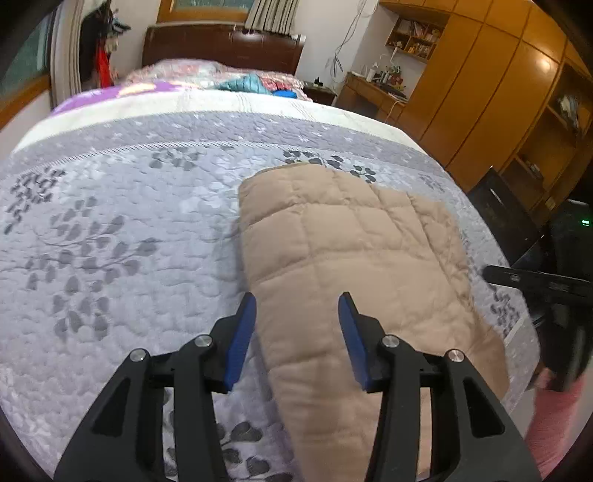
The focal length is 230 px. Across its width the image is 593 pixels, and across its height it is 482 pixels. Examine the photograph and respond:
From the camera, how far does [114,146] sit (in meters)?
0.284

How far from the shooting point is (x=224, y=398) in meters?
0.153

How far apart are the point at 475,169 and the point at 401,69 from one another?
6.540 feet

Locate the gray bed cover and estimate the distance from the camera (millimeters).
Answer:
(111, 230), 202 millimeters

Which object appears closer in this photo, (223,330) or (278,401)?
(223,330)

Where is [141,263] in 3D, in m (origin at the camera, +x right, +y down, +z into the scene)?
(-0.164, 0.020, 0.196)

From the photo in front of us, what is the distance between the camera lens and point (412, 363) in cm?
6.3

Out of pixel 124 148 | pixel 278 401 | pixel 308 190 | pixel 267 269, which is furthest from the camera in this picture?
pixel 124 148

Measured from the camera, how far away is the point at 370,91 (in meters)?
2.017

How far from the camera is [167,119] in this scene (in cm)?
37.2

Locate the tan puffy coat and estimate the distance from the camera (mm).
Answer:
[352, 252], 183 mm

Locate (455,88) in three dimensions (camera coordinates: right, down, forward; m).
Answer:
(1.217, -1.206, 1.124)

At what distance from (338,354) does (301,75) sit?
117.40 inches

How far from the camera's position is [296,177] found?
8.85 inches

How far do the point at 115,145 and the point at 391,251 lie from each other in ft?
1.535

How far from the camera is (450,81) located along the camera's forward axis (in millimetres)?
1143

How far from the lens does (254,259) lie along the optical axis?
0.193 metres

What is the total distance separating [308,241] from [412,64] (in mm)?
3152

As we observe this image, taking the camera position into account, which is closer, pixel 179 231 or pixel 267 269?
pixel 267 269
